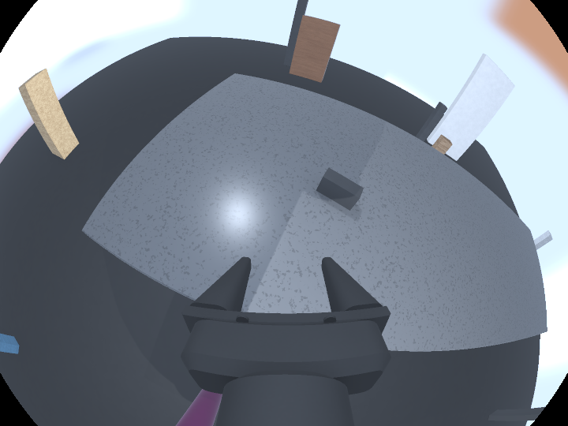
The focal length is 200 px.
Query: What distance separates point <305, 55> from the block at <340, 188> (cm)? Roughly is fine.
Result: 262 cm
Query: Give me the range from the camera to point <111, 213>. (Unit: cm) Roughly is fine.
Result: 25 cm
Query: please estimate depth for point <310, 131>
(Unit: cm) Roughly is fine.
Result: 44 cm
Query: How far does point <305, 55> lie from the point of view of this shot (cm)? Roughly is fine.
Result: 203 cm
Query: Say whether point <259, 96> sits closer to the lens than point <98, 327> does. True or false?
Result: true
Query: How far from point <310, 131> is point <402, 151> (cm)? Roughly is fine.
Result: 28 cm
Query: Compared with point <402, 151>, is point <310, 218> closer to the camera? True or false?
Result: true
